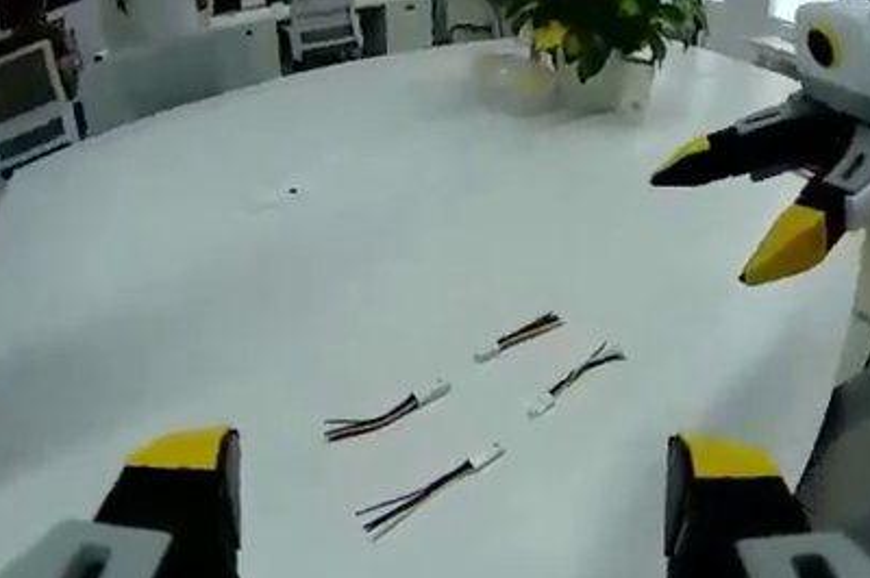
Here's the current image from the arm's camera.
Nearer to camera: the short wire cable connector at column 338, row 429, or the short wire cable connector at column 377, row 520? the short wire cable connector at column 377, row 520
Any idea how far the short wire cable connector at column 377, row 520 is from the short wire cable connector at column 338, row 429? 7.2 cm
